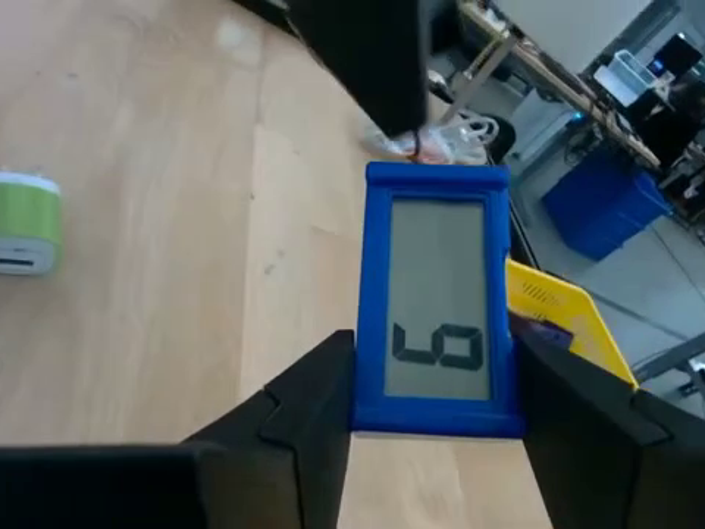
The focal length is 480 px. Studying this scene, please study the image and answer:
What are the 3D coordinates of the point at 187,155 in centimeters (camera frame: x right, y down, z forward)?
(-11.3, -7.6, 33.6)

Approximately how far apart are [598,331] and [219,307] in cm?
32.1

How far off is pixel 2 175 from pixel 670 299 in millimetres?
4313

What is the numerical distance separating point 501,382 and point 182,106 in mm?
346

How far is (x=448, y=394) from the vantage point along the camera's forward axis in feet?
0.310

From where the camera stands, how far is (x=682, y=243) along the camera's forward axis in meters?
4.511

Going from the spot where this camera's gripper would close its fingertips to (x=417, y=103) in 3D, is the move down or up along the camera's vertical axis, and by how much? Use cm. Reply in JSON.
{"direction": "up", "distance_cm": 6.2}

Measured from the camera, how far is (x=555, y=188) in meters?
3.274

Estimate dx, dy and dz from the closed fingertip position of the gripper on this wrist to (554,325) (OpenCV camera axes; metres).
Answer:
(0.169, 0.037, 0.318)

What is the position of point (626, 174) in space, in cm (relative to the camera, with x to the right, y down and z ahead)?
(170.7, -56.3, 283.5)

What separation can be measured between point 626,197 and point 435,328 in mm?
3232

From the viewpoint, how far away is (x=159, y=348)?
0.239 metres

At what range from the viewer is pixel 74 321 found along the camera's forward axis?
225 millimetres

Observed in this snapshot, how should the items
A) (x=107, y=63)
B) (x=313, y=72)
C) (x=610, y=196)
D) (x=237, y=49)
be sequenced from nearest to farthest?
(x=107, y=63)
(x=237, y=49)
(x=313, y=72)
(x=610, y=196)

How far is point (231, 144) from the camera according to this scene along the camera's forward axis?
0.371 meters

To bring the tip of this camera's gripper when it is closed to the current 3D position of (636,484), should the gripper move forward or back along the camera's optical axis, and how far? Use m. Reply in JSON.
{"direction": "back", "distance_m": 0.051}

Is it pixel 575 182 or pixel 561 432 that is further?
pixel 575 182

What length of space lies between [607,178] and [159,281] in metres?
3.247

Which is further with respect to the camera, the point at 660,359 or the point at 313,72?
the point at 660,359

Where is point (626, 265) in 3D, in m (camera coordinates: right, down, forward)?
(2.114, 0.005, 3.511)

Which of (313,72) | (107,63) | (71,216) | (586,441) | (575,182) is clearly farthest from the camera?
(575,182)

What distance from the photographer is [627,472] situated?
5.8cm

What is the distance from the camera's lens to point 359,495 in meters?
0.247

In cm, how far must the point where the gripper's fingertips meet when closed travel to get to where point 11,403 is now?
17.7

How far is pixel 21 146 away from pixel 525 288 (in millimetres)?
366

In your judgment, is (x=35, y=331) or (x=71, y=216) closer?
(x=35, y=331)

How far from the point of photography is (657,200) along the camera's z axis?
2.893 meters
